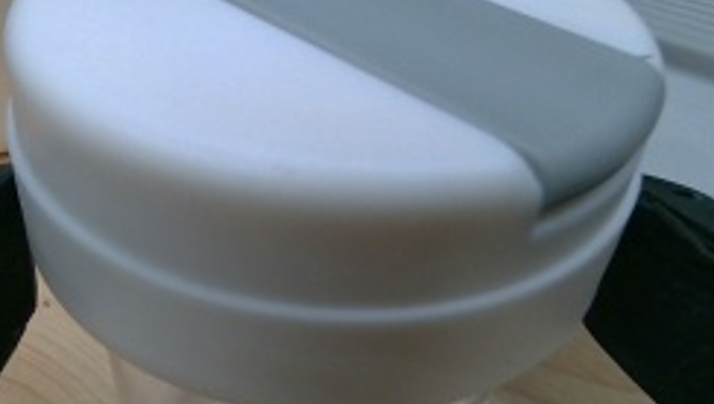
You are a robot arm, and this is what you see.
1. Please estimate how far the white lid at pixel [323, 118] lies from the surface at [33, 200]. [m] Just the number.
0.033
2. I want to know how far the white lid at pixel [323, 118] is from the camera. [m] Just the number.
0.057
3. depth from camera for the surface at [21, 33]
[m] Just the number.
0.061
